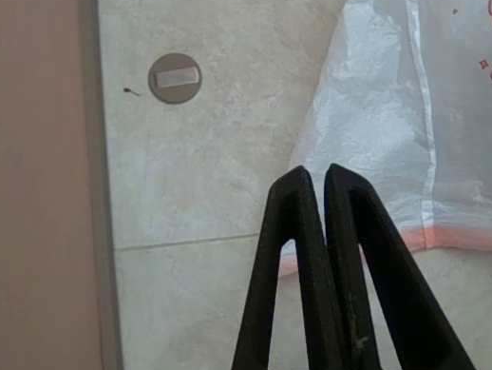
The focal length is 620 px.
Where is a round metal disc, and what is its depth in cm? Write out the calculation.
Pixel: (173, 71)
Edge pixels: (148, 78), (200, 78)
Span in pixels = 200 − 148 = 52 px
Real span ≈ 5.8 cm
Depth = focal length × real span / span in pixels = 620 × 5.8 / 52 = 69.2 cm
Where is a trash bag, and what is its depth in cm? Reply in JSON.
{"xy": [472, 109], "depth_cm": 57.5}
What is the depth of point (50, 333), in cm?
47.4
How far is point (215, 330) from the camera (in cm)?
63.9
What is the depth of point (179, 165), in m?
0.675
